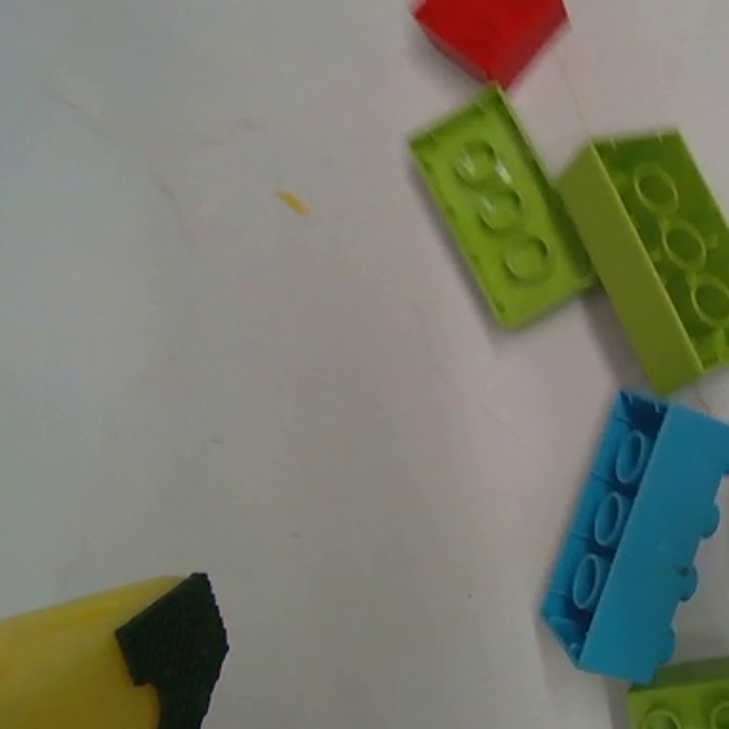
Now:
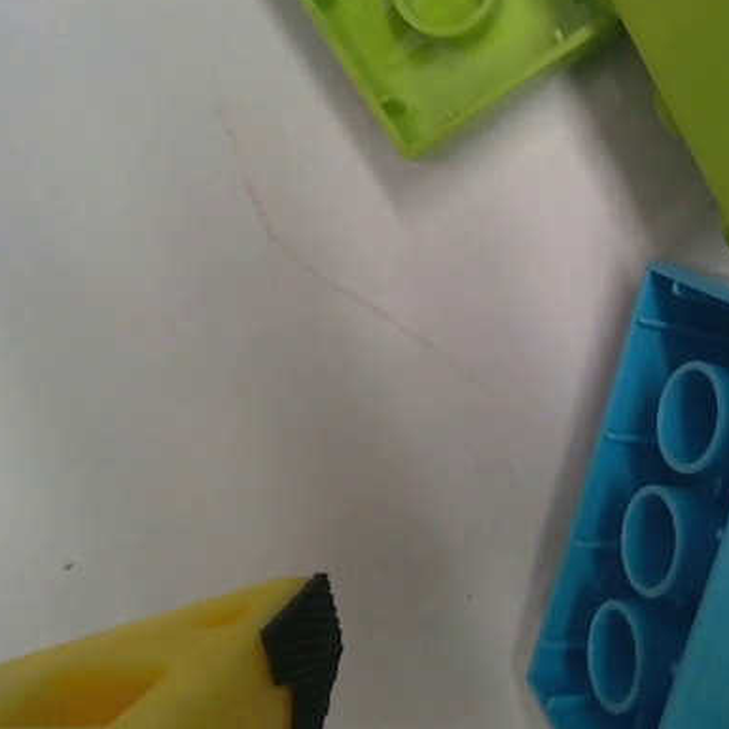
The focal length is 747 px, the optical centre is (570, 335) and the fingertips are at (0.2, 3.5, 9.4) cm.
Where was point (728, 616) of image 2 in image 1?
[633, 545]
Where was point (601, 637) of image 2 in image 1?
[581, 574]
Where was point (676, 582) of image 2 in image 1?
[614, 531]
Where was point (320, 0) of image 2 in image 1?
[474, 258]
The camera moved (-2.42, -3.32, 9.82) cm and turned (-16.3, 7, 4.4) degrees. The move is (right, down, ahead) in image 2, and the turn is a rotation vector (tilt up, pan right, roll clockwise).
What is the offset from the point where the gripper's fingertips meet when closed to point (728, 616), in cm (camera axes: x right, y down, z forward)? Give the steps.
In image 1: (633, 545)
Lens distortion: small
With the camera's turn undone = (633, 545) rotated by (16.3, -7, -4.4) degrees = (548, 325)
Parallax in y = 325 − 616 = -291 px
Pixels from centre = 325 − 335 = -10 px
Depth = (focal length × move down − pixels from centre × move ahead) ÷ parallax = (747 × (-3.32) − (-10) × 9.82) ÷ (-291) = (-2480.04 − (-98.2)) ÷ (-291) = -2381.84 ÷ (-291) = 8.2 cm
Right of the camera = (x − centre x) × depth ÷ focal length = (728 − 570) × 8.2 ÷ 747 = 1.7 cm
Down from the camera = (y − centre y) × depth ÷ focal length = (616 − 335) × 8.2 ÷ 747 = 3.1 cm
From the fingertips = (right, down, depth) − fingertips = (1.7, 3.1, 8.2) − (0.2, 3.5, 9.4) = (1.5, -0.4, -1.2) cm
Would closing now pinch that exact spot? yes
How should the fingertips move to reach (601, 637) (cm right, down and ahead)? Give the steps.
In image 1: (581, 574)
Lens distortion: small
With the camera's turn undone = (581, 574) rotated by (16.3, -7, -4.4) degrees = (500, 356)
Parallax in y = 356 − 637 = -281 px
Pixels from centre = 356 − 335 = 21 px
Depth = (focal length × move down − pixels from centre × move ahead) ÷ parallax = (747 × (-3.32) − 21 × 9.82) ÷ (-281) = (-2480.04 − 206.22) ÷ (-281) = -2686.26 ÷ (-281) = 9.6 cm
Right of the camera = (x − centre x) × depth ÷ focal length = (601 − 570) × 9.6 ÷ 747 = 0.4 cm
Down from the camera = (y − centre y) × depth ÷ focal length = (637 − 335) × 9.6 ÷ 747 = 3.9 cm
From the fingertips = (right, down, depth) − fingertips = (0.4, 3.9, 9.6) − (0.2, 3.5, 9.4) = (0.2, 0.4, 0.2) cm
Would closing now pinch that exact spot? yes
